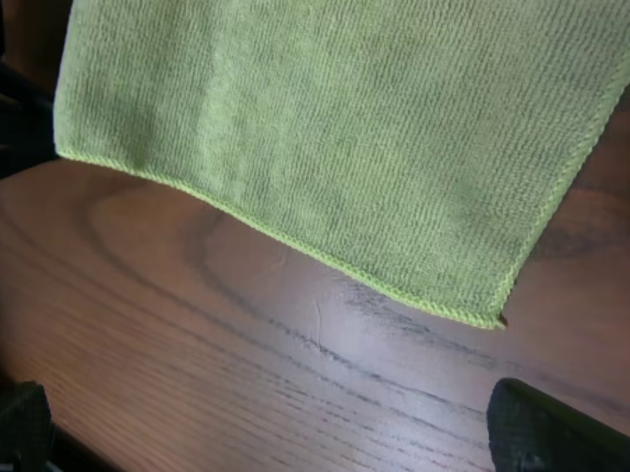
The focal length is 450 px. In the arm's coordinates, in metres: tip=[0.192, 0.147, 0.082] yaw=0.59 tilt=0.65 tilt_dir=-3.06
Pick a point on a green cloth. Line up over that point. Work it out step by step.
Green cloth: pixel (383, 124)
Going straight down, the gripper lands at: (403, 314)
Offset right in the image ≈ -0.009 m
Offset up in the image ≈ 0.071 m
Image right, in the arm's axes = (cos(yaw), sin(yaw)) = (cos(0.59), sin(0.59)) = (0.831, 0.556)
Image up, in the arm's axes = (-sin(yaw), cos(yaw)) = (-0.556, 0.831)
Move = offset right × image right + offset up × image up = -0.009 × (0.831, 0.556) + 0.071 × (-0.556, 0.831) = (-0.047, 0.054) m
Target = tip + move = (0.192, 0.147) + (-0.047, 0.054) = (0.145, 0.201) m
Distance to move = √((-0.047)² + 0.054²) = 0.072 m
Already lined up (within 0.02 m)? 0.072 ≥ 0.02, so no
